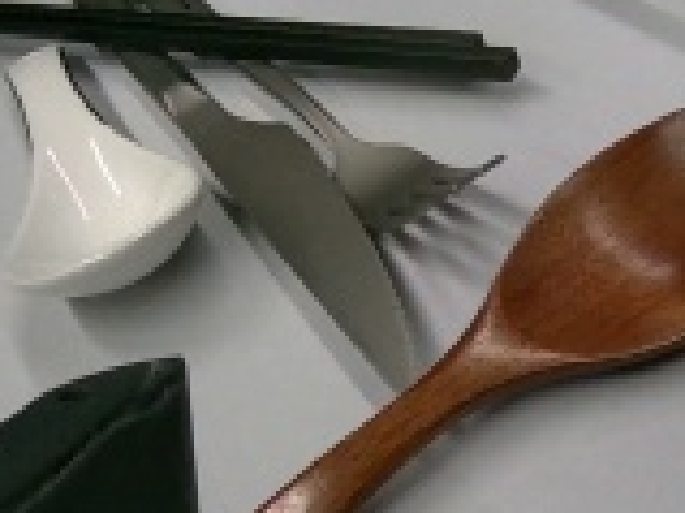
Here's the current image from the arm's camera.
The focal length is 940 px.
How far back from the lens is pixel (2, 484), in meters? It's roughly 0.067 m from the lens.
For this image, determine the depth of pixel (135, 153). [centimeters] Approximately 22.2 cm.
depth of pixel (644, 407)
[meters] Approximately 0.147 m.
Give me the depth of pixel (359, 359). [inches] It's roughly 6.9 in from the lens.
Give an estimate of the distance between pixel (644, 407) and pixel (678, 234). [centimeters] I get 3.1 cm.
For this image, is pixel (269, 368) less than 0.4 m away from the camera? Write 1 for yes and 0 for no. 1
